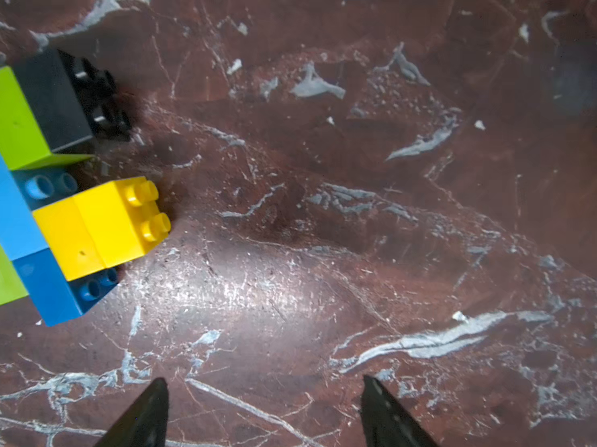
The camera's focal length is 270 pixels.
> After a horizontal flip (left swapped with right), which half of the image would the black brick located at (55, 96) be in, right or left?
right
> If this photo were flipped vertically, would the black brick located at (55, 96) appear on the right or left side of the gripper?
left
